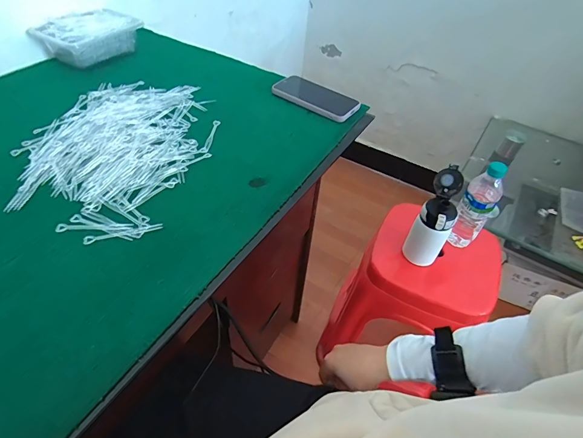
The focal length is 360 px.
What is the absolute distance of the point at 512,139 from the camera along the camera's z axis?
1218mm

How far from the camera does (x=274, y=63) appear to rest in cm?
134.5

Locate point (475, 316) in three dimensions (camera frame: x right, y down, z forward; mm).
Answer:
(374, 198, 728)

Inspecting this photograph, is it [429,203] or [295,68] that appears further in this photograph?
[295,68]

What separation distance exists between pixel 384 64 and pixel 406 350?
1237 mm

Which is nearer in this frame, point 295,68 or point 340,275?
point 340,275

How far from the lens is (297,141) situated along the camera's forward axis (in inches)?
22.28

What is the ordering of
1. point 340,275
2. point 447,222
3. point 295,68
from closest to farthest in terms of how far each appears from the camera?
point 447,222, point 340,275, point 295,68

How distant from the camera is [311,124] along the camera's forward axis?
0.60 metres

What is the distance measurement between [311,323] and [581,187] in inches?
37.02

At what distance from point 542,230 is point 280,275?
74.8 cm

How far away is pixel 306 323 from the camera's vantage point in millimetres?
1149

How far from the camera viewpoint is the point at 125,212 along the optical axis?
0.44 m

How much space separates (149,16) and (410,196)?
117.0 cm

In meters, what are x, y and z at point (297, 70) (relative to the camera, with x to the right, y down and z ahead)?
(0.023, -0.603, 1.453)

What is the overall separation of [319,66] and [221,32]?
0.57m

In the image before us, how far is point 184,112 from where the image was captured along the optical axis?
603 mm

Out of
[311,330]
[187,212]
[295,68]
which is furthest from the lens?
[295,68]

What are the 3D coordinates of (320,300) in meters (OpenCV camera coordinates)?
(0.096, 0.273, 1.191)

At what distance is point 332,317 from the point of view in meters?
1.06

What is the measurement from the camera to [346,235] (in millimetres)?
1445

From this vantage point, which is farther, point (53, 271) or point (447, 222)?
point (447, 222)

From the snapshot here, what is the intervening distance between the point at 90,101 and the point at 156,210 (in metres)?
0.29
